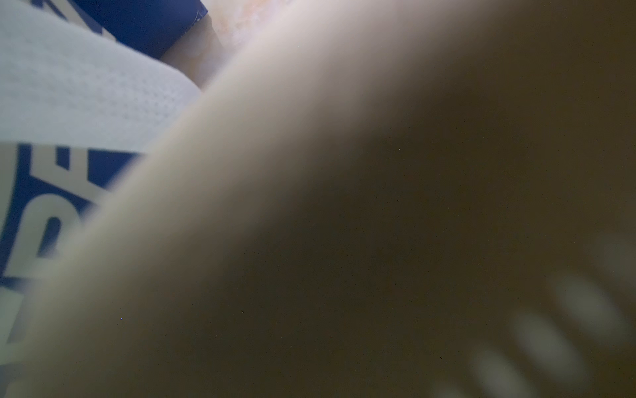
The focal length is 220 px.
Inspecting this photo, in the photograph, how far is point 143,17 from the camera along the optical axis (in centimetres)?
19.2

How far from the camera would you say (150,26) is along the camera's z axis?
0.202 m

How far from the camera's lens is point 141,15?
19.0cm

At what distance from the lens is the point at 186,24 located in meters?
0.235
